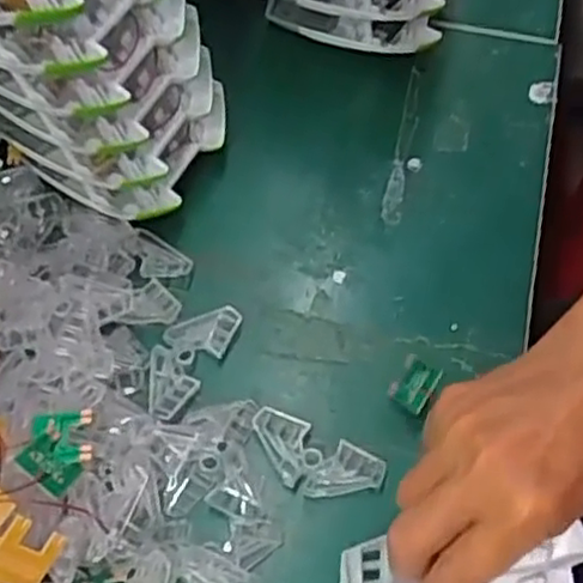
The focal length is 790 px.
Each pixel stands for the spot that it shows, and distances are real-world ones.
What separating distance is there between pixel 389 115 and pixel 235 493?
25.1cm

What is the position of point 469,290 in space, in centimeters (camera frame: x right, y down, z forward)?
(9.6, -0.1, 42.6)

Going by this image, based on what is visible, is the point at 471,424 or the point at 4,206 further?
the point at 4,206

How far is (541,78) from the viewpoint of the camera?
49.7 cm

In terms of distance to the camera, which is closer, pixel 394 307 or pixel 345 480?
pixel 345 480

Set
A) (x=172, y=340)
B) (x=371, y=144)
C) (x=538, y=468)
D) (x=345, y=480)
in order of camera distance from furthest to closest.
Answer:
(x=371, y=144) > (x=172, y=340) > (x=345, y=480) > (x=538, y=468)

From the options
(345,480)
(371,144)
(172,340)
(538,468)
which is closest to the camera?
(538,468)

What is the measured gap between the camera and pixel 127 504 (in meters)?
0.356

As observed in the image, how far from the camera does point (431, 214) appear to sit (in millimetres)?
453

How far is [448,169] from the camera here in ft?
1.544

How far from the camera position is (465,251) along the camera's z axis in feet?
1.449

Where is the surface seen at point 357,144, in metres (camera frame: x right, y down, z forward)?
(0.040, -0.089, 0.485)

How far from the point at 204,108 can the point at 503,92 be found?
0.188m

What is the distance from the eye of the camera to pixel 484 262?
0.437m

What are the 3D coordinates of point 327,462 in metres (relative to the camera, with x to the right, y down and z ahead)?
(0.017, 0.083, 0.378)

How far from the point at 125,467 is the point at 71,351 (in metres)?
0.063

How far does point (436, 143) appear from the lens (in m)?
0.477

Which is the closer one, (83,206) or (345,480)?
(345,480)

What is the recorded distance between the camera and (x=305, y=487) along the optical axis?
14.82 inches

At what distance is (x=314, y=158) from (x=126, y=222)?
0.124 metres

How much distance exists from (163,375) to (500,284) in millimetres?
187

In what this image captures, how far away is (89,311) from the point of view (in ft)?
1.315

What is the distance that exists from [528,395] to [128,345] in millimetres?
205
